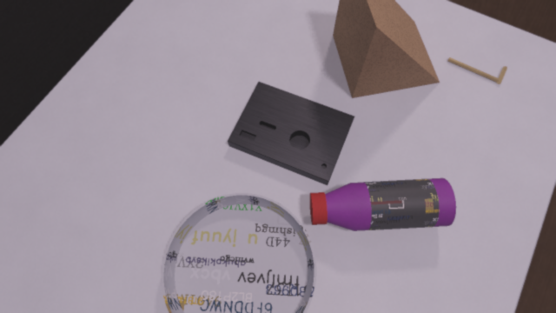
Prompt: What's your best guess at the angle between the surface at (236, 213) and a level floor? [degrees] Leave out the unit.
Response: 0

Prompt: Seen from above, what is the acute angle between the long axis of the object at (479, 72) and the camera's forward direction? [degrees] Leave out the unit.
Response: 57

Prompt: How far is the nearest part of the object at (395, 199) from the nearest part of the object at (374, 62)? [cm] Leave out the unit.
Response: 11

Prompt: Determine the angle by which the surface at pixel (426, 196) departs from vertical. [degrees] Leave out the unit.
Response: 87

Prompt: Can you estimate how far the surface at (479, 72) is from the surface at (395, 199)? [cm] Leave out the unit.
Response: 20

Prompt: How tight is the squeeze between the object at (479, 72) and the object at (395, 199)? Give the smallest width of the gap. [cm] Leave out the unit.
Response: 15

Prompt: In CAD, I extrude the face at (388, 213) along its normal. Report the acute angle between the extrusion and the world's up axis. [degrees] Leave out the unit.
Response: 32

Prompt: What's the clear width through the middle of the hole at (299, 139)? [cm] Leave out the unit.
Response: 2

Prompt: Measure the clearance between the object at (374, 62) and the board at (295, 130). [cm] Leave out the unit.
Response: 3

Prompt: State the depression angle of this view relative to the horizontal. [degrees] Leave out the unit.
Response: 69

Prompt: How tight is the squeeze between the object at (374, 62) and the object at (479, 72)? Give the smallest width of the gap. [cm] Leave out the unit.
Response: 2

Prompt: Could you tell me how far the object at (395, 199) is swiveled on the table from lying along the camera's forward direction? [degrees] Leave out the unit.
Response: 90

